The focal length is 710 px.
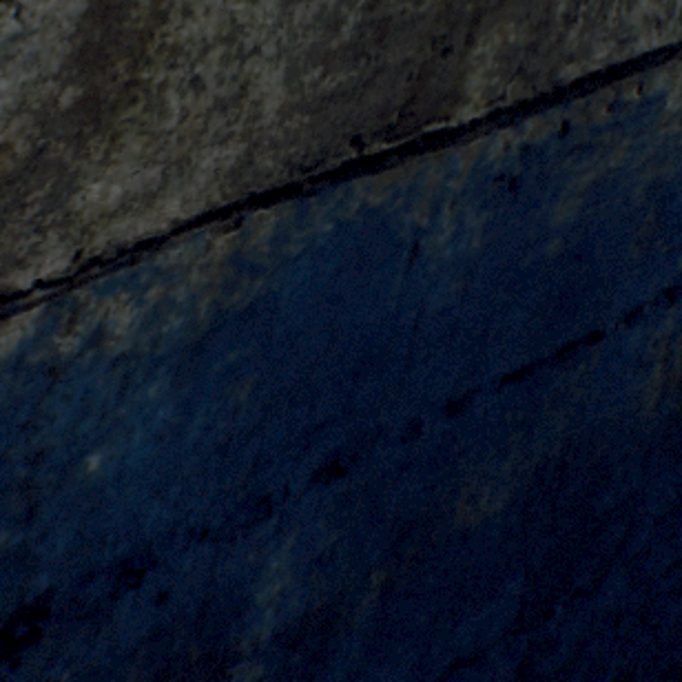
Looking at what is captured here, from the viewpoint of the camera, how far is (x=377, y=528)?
761mm

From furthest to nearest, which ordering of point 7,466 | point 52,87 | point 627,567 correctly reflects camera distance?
1. point 627,567
2. point 7,466
3. point 52,87

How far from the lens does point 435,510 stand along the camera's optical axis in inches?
30.7

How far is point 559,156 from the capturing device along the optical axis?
2.39 ft

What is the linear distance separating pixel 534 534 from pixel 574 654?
0.16 metres

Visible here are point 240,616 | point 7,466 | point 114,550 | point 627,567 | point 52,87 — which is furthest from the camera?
point 627,567

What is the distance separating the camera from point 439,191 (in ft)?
2.27

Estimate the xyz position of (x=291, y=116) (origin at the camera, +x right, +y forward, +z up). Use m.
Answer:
(-0.05, 0.63, 0.21)

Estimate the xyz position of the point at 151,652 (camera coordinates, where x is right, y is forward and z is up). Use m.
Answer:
(-0.17, 0.71, -0.27)

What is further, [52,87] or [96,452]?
[96,452]

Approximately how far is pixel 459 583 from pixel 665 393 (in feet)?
1.06

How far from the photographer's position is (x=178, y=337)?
0.64 meters

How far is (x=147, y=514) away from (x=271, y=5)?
0.47 metres

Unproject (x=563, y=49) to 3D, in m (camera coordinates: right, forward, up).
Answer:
(0.23, 0.70, 0.31)

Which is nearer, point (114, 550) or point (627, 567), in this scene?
point (114, 550)

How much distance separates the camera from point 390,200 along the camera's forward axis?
68cm

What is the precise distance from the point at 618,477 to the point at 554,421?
119mm

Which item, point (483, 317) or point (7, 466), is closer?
point (7, 466)

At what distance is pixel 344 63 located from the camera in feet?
2.06

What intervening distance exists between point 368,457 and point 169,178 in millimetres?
337

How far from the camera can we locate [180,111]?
593 mm

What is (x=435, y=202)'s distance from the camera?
2.27 feet

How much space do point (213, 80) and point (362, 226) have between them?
0.19m
